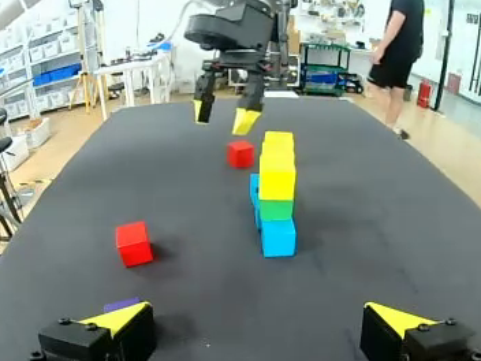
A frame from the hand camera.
A gripper closing on the blue cube at [279, 233] needs an opening of about 3.2cm.
The distance between the lens and the blue cube at [279, 233] is 27.0cm.
In camera coordinates, the red cube at [133, 244] has a depth of 24.6cm.
